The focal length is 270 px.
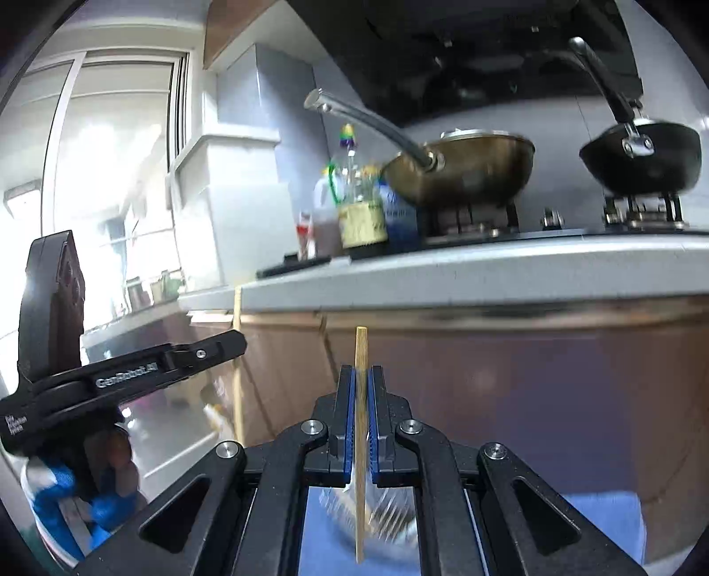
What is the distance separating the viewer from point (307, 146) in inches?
32.19

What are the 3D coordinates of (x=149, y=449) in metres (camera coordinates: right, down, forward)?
(-0.789, 0.550, 0.674)

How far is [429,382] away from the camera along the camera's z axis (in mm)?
304

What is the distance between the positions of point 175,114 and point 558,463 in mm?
1482

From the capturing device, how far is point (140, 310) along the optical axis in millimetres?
736

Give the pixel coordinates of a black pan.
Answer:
[643,154]

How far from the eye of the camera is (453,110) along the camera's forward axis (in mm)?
619

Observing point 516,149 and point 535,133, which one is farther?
point 535,133

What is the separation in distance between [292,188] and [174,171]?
362 millimetres

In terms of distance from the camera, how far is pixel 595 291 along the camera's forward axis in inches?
6.74

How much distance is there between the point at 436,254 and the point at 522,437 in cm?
24.3

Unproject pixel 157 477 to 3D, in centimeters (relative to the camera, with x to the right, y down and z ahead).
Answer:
(-77.1, 66.8, 65.3)

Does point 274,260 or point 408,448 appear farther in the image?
point 274,260

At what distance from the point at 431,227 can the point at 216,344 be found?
22.74 inches

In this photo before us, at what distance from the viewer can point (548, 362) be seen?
0.220 meters

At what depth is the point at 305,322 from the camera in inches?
15.30

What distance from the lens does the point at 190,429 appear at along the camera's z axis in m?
0.841

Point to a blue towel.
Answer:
(598, 510)

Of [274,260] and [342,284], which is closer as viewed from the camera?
[342,284]
